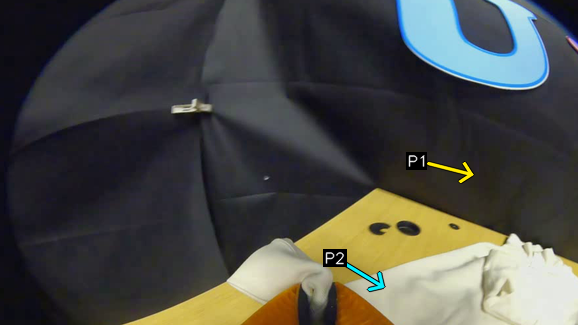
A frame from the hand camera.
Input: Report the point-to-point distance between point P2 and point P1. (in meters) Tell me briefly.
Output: Looks like 0.313 metres.
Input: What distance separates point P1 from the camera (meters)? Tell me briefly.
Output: The camera is 0.309 metres from point P1.
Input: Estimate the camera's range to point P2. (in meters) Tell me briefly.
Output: 0.217 metres.
